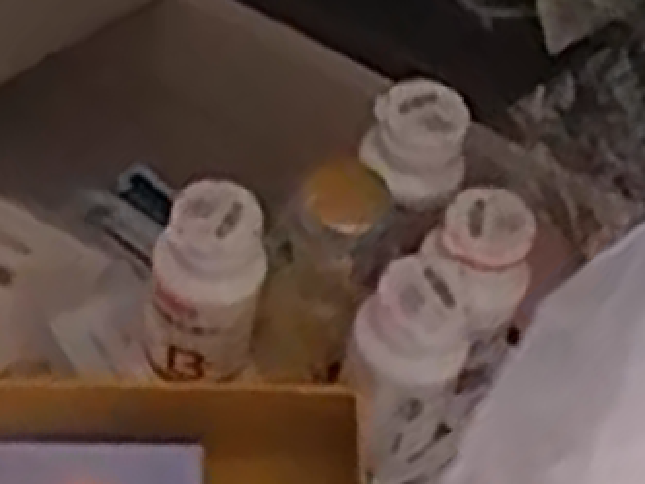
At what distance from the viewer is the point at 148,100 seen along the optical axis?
0.985 metres

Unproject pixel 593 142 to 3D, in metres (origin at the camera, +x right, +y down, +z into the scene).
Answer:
(0.139, -0.051, 0.809)

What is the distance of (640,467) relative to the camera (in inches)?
8.85

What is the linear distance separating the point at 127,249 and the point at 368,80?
18.2 centimetres

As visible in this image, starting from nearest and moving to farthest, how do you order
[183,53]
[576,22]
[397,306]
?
[397,306] < [576,22] < [183,53]

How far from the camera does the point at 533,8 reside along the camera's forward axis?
2.942 ft

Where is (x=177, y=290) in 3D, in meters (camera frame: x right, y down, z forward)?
(-0.064, 0.022, 0.682)

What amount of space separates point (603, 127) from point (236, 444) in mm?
264

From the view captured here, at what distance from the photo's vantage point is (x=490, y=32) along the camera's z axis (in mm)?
914

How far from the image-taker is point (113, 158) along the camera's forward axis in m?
0.986

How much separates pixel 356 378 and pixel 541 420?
41.6cm

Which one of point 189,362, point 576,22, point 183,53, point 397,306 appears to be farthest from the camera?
point 183,53

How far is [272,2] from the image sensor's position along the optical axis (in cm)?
96.3

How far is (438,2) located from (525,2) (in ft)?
0.179

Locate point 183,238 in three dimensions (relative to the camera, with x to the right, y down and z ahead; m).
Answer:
(-0.060, -0.002, 0.663)

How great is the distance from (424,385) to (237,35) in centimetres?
36.6

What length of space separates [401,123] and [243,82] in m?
0.274

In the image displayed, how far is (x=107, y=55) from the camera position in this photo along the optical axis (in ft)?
3.238

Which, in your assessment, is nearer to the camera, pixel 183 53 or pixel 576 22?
pixel 576 22

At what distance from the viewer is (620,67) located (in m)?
0.796

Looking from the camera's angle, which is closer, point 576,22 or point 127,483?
point 127,483

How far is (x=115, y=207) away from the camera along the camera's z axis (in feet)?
3.087
